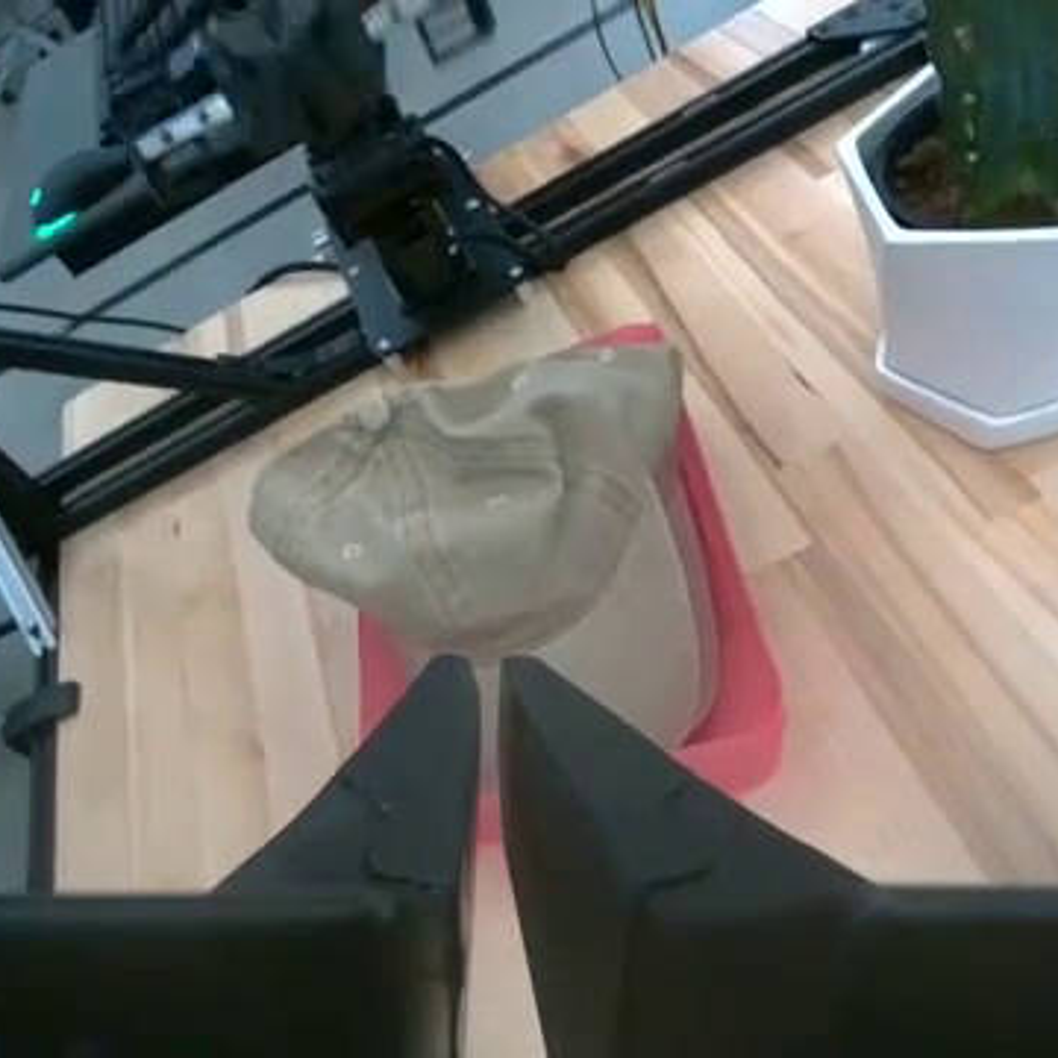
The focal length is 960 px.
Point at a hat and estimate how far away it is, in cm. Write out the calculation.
Pixel: (474, 512)
Edge pixels: (321, 587), (694, 538)
Size in the image = sqrt((694 - 321)**2 + (587 - 538)**2) = 376 px
Actual size ~ 17.4 cm
Distance = focal length * actual size / size in the image = 960 * 17.4 / 376 = 44.4 cm
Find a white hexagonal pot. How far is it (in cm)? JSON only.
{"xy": [1030, 310], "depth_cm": 39.1}
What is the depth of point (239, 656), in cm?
60.5
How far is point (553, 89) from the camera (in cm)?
254.3
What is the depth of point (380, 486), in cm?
42.9
